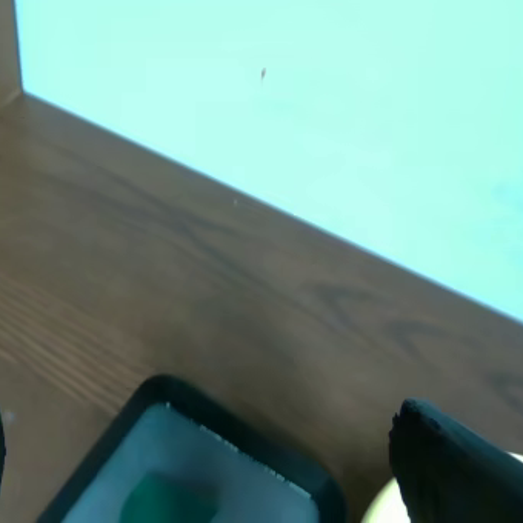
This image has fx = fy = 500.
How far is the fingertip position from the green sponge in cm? 31.0 cm
